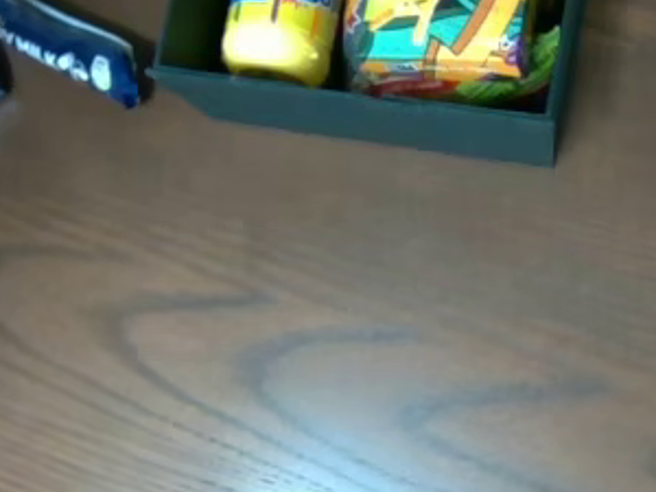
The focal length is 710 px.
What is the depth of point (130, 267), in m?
0.430
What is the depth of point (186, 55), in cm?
37.3
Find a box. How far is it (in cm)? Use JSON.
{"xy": [469, 130], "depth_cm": 34.8}
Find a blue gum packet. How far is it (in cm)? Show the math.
Position in the image: (55, 38)
Opposite edges: (35, 57), (60, 9)
Size in the image = sqrt((60 - 35)**2 + (57 - 9)**2) = 54 px
True size ~ 3.3 cm
Depth = focal length * true size / size in the image = 710 * 3.3 / 54 = 43.4 cm
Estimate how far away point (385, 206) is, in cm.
40.3
